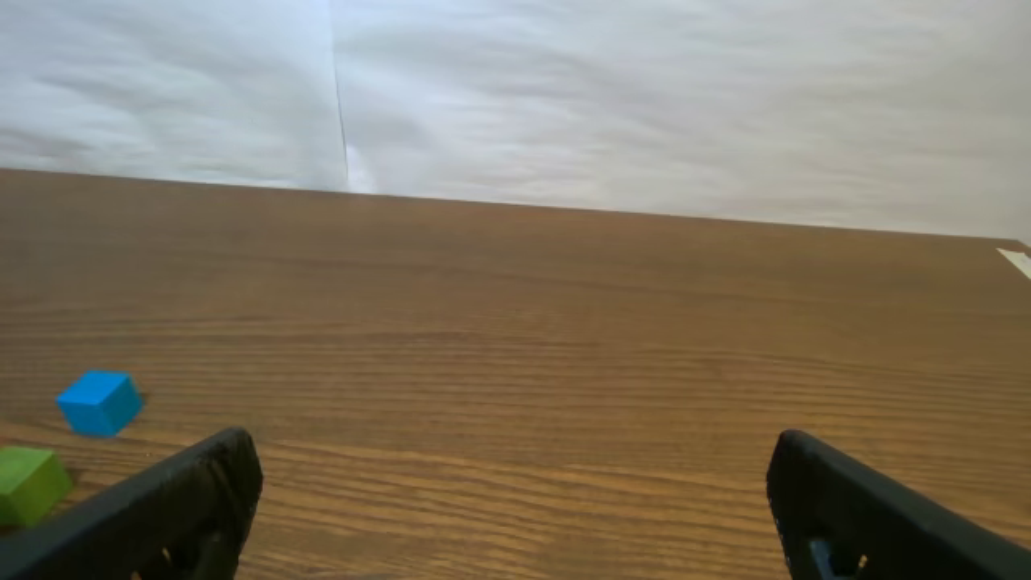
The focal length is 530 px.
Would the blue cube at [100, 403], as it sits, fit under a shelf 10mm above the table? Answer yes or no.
no
